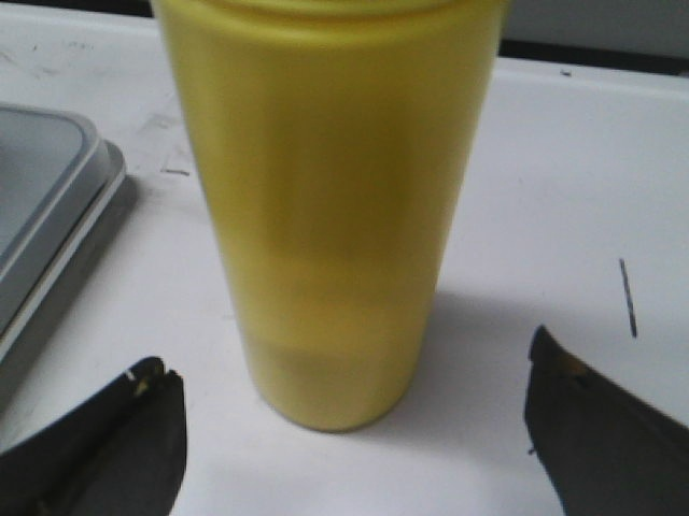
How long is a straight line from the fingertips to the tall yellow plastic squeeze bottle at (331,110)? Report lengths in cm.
6.2 cm
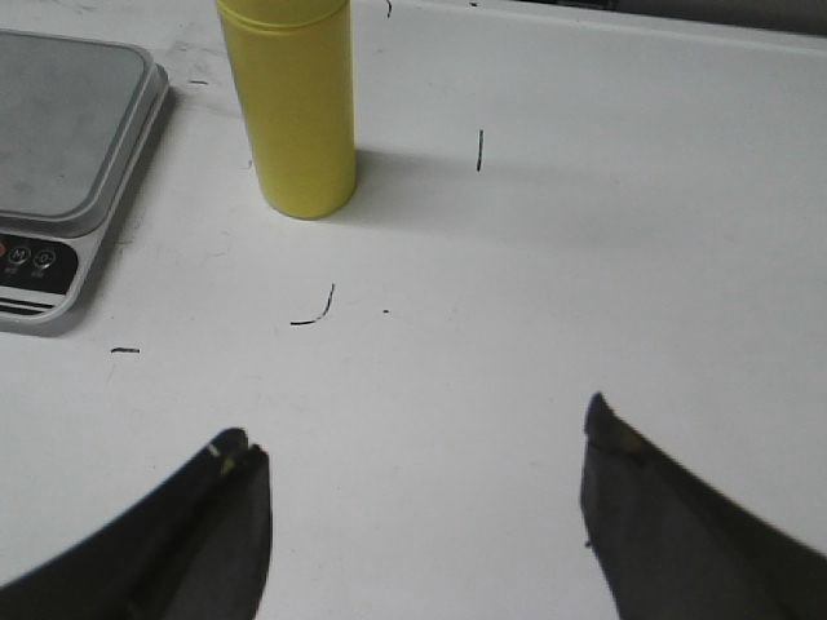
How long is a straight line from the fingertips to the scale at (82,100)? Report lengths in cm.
38.3 cm
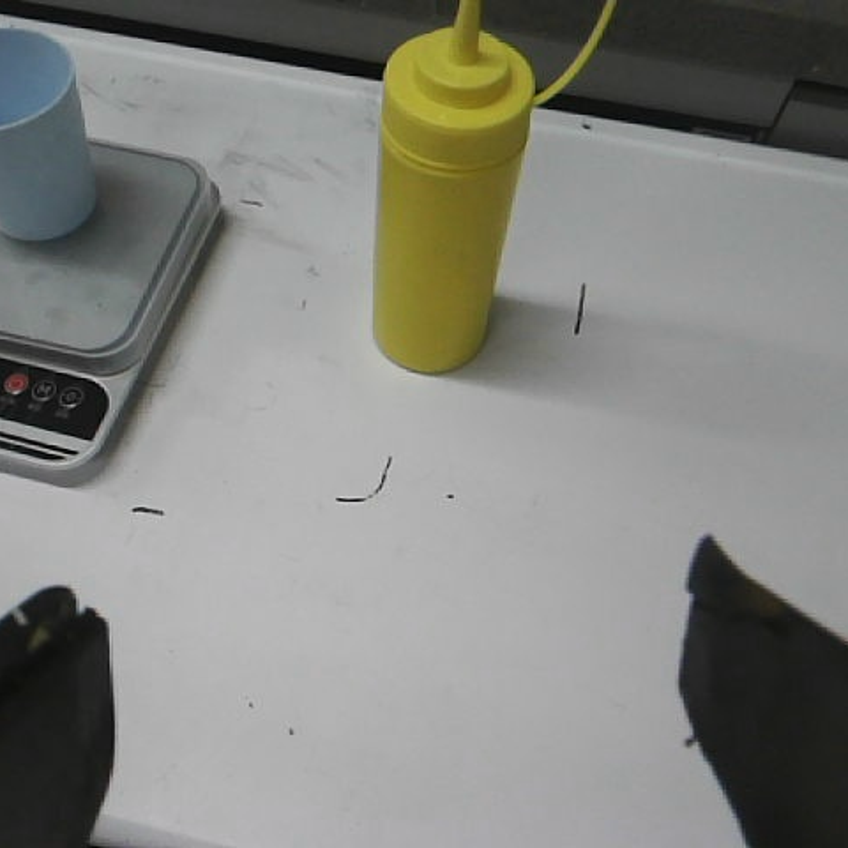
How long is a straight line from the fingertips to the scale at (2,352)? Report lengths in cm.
38.5 cm
